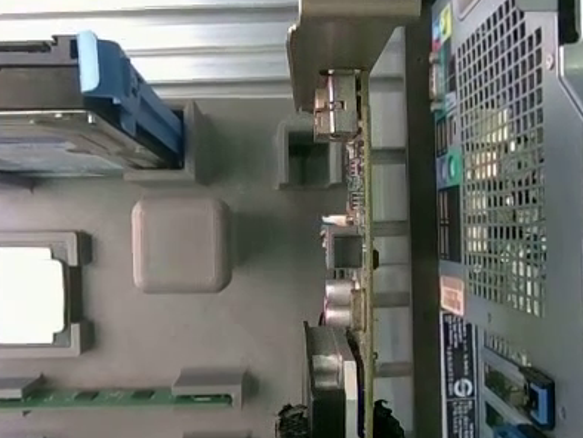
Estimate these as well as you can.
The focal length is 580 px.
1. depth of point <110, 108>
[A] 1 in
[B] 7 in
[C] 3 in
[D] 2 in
[B]
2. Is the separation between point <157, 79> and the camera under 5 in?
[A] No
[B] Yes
[A]
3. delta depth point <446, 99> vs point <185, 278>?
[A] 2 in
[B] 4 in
[B]
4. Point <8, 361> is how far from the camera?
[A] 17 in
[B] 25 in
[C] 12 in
[C]
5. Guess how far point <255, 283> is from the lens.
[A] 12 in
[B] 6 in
[A]
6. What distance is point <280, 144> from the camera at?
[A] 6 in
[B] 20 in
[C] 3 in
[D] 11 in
[D]
